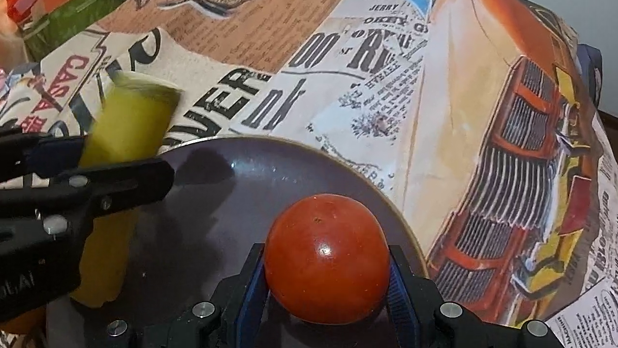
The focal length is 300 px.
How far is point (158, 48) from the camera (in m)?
0.246
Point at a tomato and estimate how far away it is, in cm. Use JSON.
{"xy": [327, 258], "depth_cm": 9.2}
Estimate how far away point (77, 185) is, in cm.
6.9
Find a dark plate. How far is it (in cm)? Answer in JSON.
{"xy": [285, 170], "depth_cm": 16.5}
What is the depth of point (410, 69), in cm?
21.9
